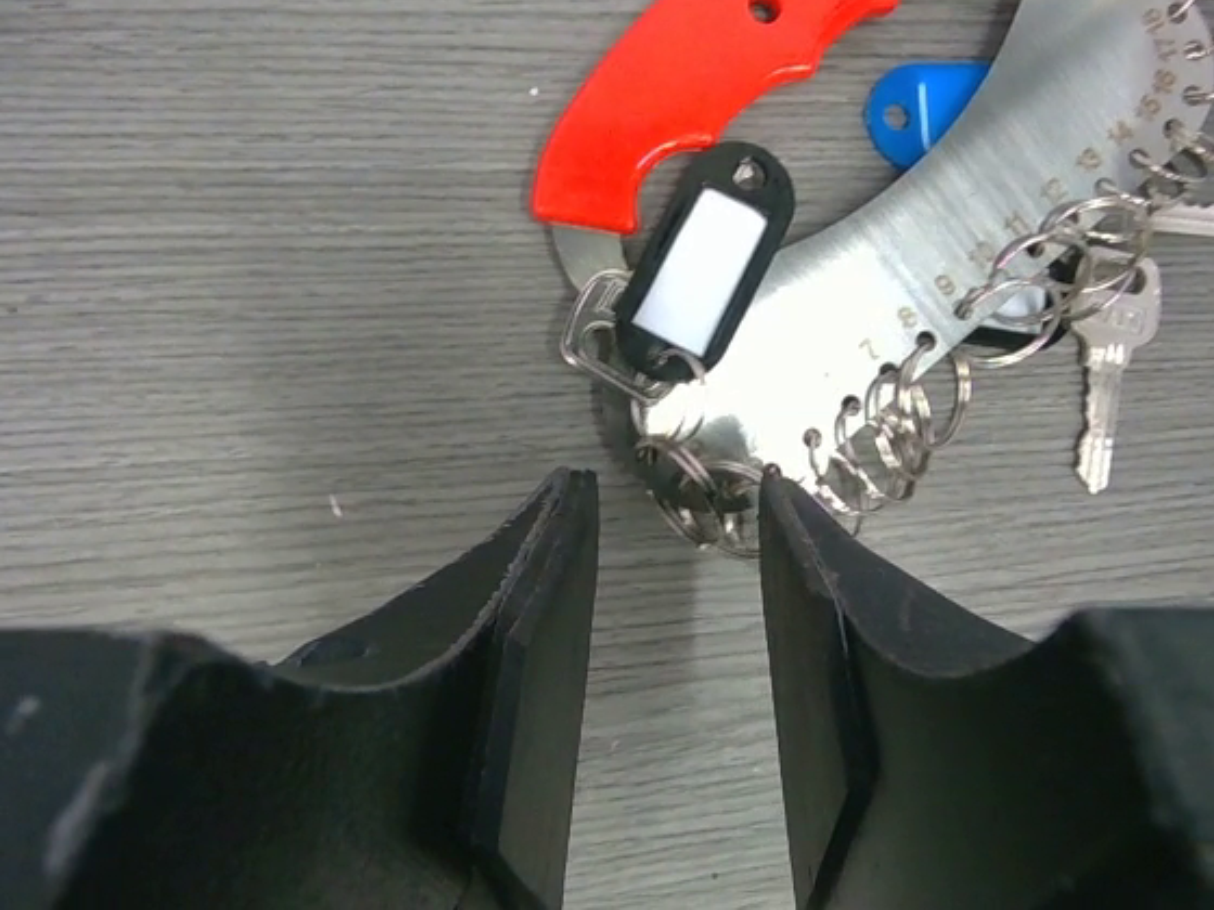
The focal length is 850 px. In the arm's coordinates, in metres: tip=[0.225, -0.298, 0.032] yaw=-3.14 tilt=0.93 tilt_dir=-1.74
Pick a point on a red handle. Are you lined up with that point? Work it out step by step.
Red handle: pixel (748, 22)
Spot straight below the gripper: (662, 493)
Error right in the picture ~ 0.014 m
Error up in the picture ~ 0.089 m
Picture right, in the arm's axes = (cos(yaw), sin(yaw)) = (cos(-3.14), sin(-3.14)) = (-1.000, -0.002)
Picture up, in the arm's axes = (-sin(yaw), cos(yaw)) = (0.002, -1.000)
Move = error right * picture right + error up * picture up = 0.014 * (-1.000, -0.002) + 0.089 * (0.002, -1.000) = (-0.014, -0.089) m
Target = tip + move = (0.225, -0.298) + (-0.014, -0.089) = (0.211, -0.387) m
Length of the move = sqrt((-0.014)**2 + (-0.089)**2) = 0.090 m
Lined up (within 0.02 m)? 0.090 >= 0.02, so no
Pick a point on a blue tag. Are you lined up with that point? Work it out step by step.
Blue tag: pixel (918, 102)
Spot straight below the gripper: (662, 493)
Error right in the picture ~ 0.051 m
Error up in the picture ~ 0.079 m
Picture right, in the arm's axes = (cos(yaw), sin(yaw)) = (cos(-3.14), sin(-3.14)) = (-1.000, -0.002)
Picture up, in the arm's axes = (-sin(yaw), cos(yaw)) = (0.002, -1.000)
Move = error right * picture right + error up * picture up = 0.051 * (-1.000, -0.002) + 0.079 * (0.002, -1.000) = (-0.051, -0.079) m
Target = tip + move = (0.225, -0.298) + (-0.051, -0.079) = (0.174, -0.377) m
Length of the move = sqrt((-0.051)**2 + (-0.079)**2) = 0.094 m
Lined up (within 0.02 m)? 0.094 >= 0.02, so no
